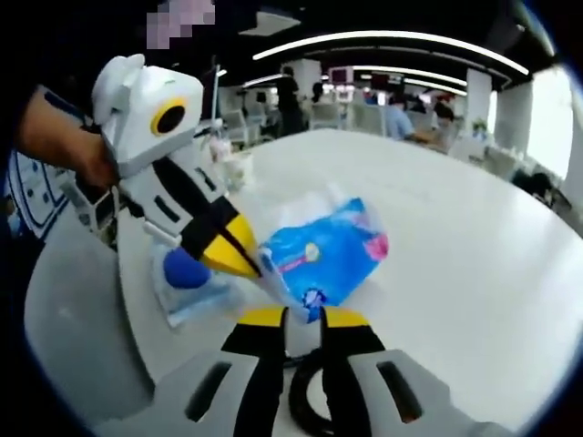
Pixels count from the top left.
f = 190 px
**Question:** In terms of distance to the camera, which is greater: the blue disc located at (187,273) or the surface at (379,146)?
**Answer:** Looks like the surface at (379,146).

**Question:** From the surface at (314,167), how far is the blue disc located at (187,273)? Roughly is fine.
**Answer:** That's roughly 436 millimetres.

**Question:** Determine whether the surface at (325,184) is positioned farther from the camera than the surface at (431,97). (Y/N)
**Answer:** N

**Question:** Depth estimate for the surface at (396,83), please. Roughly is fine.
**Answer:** Somewhere near 2240 millimetres.

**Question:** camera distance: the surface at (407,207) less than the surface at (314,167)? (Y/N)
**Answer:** Y

